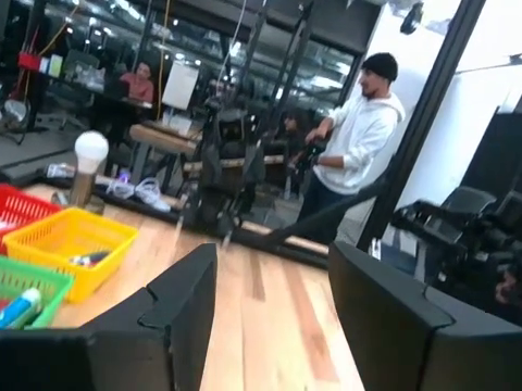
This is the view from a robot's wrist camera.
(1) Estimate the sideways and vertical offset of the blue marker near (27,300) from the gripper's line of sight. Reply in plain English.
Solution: The horizontal and vertical correction to target the blue marker near (27,300) is 224mm to the left and 156mm down.
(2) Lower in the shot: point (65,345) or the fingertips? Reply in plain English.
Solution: In the shot, point (65,345) appears lower than the fingertips.
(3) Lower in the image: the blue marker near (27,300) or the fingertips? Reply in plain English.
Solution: In the image, the blue marker near (27,300) appears lower than the fingertips.
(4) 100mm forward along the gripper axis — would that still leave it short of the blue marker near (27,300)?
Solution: yes
